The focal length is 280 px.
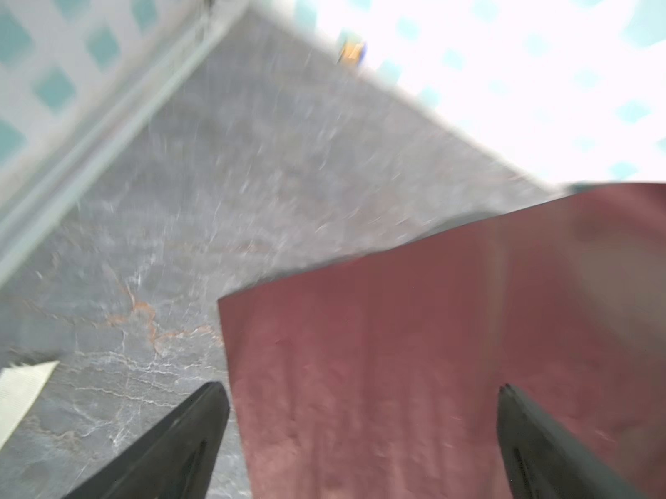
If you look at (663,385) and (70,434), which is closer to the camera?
(70,434)

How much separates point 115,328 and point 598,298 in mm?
479

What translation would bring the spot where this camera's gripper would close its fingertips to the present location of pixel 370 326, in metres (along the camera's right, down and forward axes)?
(0.027, 0.017, 0.159)

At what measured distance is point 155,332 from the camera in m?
0.230

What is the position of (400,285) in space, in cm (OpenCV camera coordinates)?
(6.7, 3.3, 26.7)

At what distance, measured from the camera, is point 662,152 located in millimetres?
267

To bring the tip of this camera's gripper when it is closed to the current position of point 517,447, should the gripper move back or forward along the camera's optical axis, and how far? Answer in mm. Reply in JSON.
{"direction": "back", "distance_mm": 17}

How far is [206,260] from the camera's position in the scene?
0.248 metres

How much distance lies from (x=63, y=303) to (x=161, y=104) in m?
0.175

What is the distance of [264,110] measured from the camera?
0.290 metres

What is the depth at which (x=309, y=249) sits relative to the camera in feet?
0.862

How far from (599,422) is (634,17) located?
0.354m

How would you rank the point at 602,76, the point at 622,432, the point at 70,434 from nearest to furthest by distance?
the point at 70,434
the point at 602,76
the point at 622,432

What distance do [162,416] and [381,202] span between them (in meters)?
0.244

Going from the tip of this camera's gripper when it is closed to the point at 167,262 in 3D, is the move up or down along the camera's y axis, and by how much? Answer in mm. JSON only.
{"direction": "up", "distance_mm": 39}

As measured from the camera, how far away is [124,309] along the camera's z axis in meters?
0.231

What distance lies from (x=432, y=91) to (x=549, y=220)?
0.688 feet

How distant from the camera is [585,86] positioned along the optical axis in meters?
0.256

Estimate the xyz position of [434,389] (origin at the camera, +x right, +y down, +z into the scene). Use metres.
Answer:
(0.094, 0.119, 0.248)

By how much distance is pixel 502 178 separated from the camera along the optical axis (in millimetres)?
319

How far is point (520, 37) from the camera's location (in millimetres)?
252

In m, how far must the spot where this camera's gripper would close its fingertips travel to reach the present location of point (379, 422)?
0.169

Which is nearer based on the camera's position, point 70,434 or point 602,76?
point 70,434

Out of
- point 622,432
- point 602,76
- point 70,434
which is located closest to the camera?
point 70,434

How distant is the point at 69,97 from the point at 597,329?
0.592m

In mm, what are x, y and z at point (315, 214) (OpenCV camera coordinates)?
(-15, -32, 272)

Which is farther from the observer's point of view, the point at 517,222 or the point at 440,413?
the point at 517,222
